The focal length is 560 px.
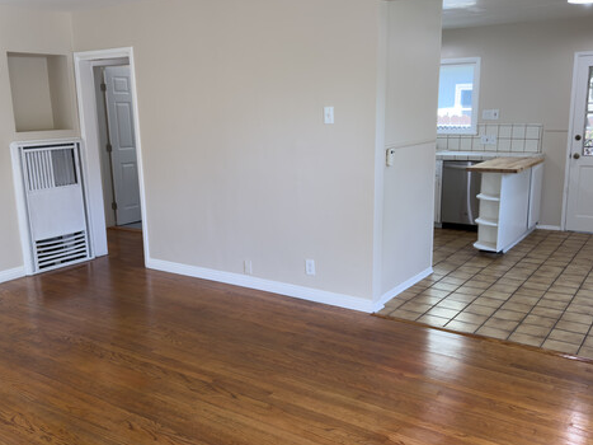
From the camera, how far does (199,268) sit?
495 centimetres

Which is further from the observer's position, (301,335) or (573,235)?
(573,235)

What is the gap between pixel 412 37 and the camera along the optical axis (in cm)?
412

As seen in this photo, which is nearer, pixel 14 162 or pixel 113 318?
pixel 113 318

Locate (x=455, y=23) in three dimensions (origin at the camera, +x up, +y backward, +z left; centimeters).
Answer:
(226, -650, -180)

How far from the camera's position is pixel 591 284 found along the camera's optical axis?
4568 millimetres

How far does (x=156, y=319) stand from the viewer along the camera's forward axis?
3958mm

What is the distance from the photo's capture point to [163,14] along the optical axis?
4.65 meters

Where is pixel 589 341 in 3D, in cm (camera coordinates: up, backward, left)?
(-73, -346, -179)

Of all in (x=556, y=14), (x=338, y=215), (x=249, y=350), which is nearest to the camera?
(x=249, y=350)

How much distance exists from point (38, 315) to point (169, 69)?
2.21 m

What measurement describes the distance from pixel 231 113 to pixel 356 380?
2.38 meters

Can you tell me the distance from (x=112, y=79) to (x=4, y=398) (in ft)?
16.1

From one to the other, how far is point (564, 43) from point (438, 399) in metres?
4.97

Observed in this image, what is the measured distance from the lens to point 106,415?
270cm

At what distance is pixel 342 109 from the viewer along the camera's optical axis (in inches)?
153

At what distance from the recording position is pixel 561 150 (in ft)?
21.1

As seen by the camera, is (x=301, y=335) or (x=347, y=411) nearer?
(x=347, y=411)

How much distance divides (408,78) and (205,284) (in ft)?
7.62

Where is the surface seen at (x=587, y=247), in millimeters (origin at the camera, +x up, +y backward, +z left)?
(-254, -5780, -2956)

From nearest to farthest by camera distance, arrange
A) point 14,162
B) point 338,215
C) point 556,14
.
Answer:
point 338,215 → point 14,162 → point 556,14

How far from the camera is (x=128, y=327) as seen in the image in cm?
382

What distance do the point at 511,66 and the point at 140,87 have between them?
4.23m
